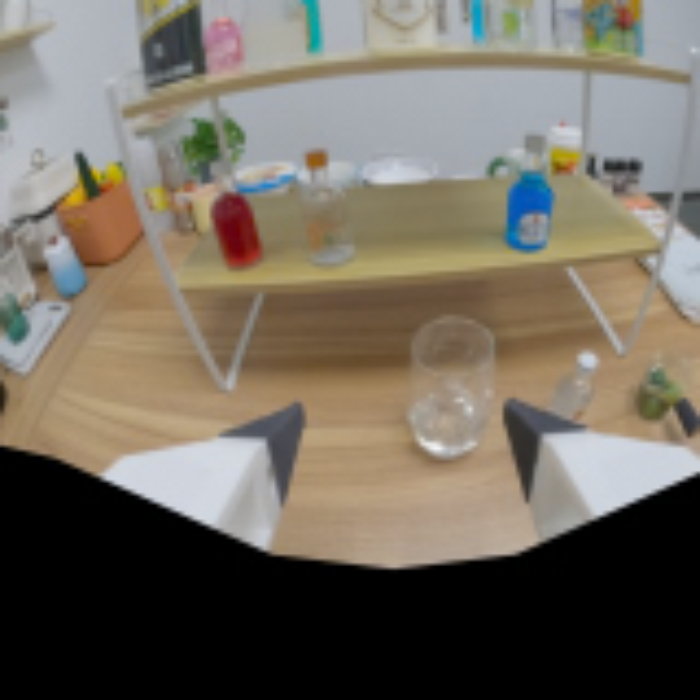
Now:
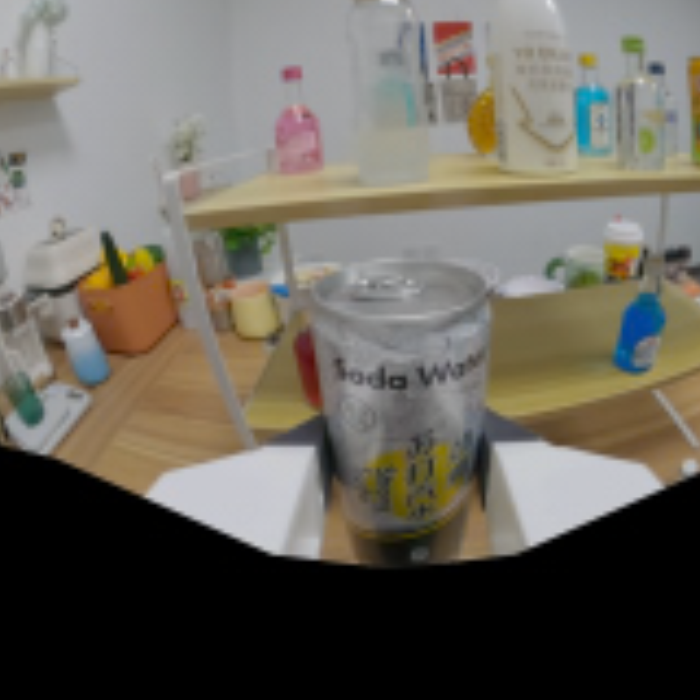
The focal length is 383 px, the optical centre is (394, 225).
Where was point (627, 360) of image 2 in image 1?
[514, 236]
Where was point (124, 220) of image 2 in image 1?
[100, 145]
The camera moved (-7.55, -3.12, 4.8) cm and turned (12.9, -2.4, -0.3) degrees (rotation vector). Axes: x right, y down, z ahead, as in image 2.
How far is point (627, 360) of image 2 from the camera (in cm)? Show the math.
In image 1: (514, 236)
Lens distortion: too large to triangulate
Depth by eye ≈ 26.0 cm
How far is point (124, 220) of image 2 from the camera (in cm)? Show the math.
In image 1: (100, 145)
Lens distortion: too large to triangulate
Depth by eye ≈ 102.0 cm
